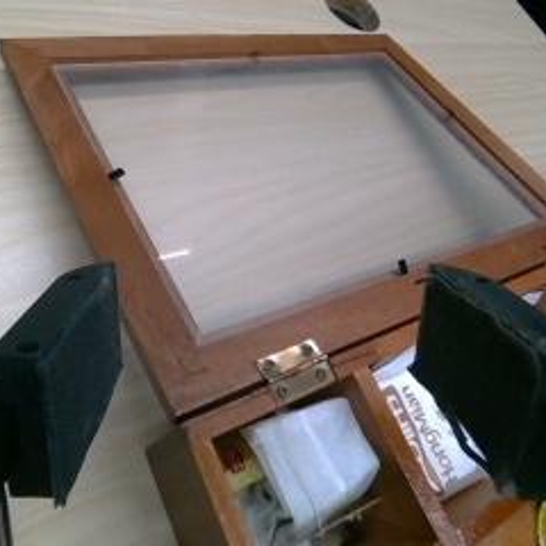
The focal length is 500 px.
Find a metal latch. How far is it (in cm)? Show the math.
Position in the image: (294, 369)
Edge pixels: (286, 348), (304, 392)
Span in the image = √((304 - 286)² + (392 - 348)²) = 48 px
Physical span ≈ 1.5 cm
Depth = focal length × physical span / span in the image = 500 × 1.5 / 48 = 15.6 cm
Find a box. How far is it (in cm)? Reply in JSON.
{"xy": [280, 171], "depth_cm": 27.0}
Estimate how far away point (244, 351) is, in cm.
15.9
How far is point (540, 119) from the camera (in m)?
0.408
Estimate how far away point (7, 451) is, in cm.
6.7
